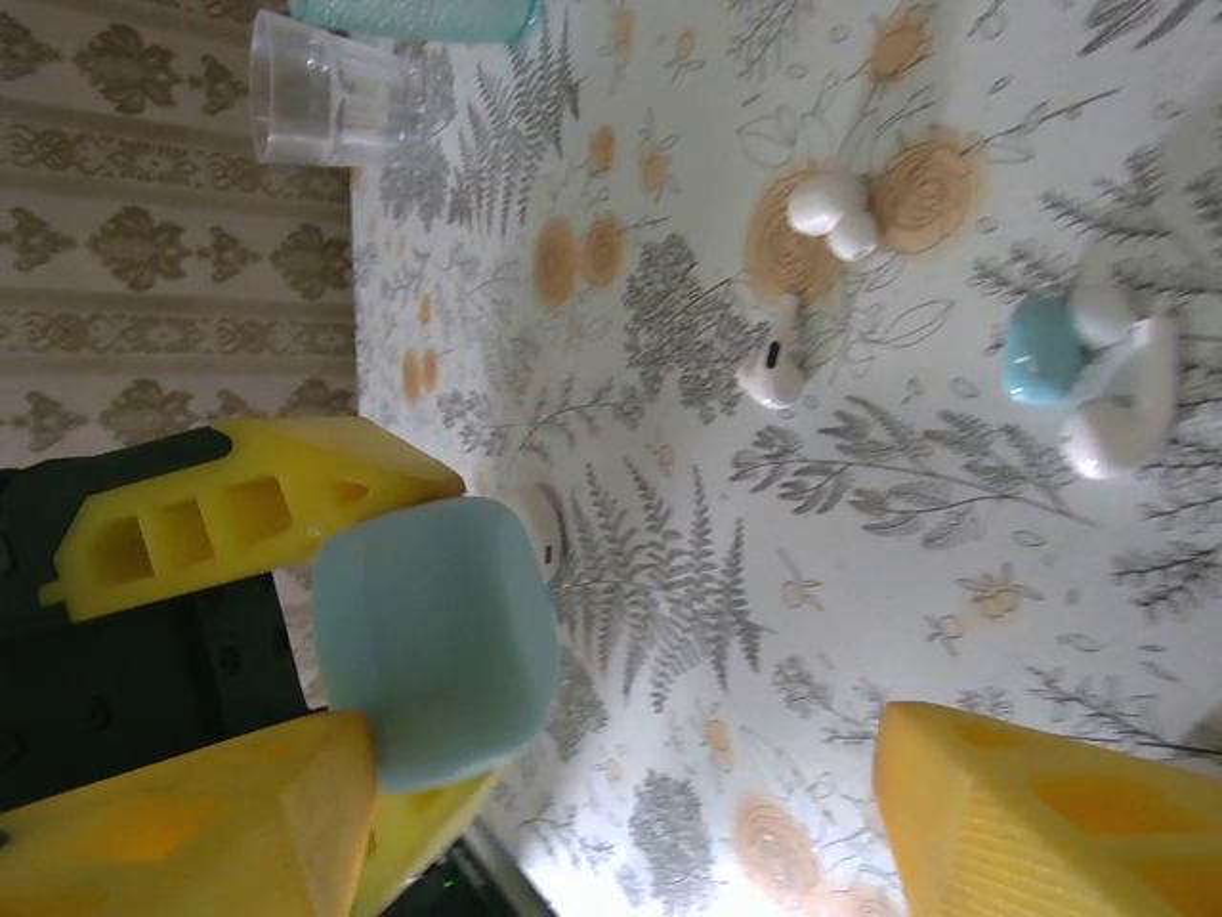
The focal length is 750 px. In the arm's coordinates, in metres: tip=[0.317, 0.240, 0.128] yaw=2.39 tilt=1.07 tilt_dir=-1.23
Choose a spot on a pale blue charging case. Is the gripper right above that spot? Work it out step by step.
Pale blue charging case: pixel (432, 650)
Spot straight below the gripper: (1093, 615)
Error right in the picture ≈ -0.018 m
Error up in the picture ≈ 0.011 m (measured in the arm's xy plane; from this camera angle, the point appears below the landing spot)
Picture right, in the arm's axes = (cos(yaw), sin(yaw)) = (cos(2.39), sin(2.39)) = (-0.731, 0.683)
Picture up, in the arm's axes = (-sin(yaw), cos(yaw)) = (-0.683, -0.731)
Move = error right * picture right + error up * picture up = -0.018 * (-0.731, 0.683) + 0.011 * (-0.683, -0.731) = (0.006, -0.020) m
Target = tip + move = (0.317, 0.240) + (0.006, -0.020) = (0.323, 0.220) m
Distance to move = sqrt(0.006^2 + (-0.020)^2) = 0.021 m
Lined up (within 0.02 m)? 0.021 >= 0.02, so no
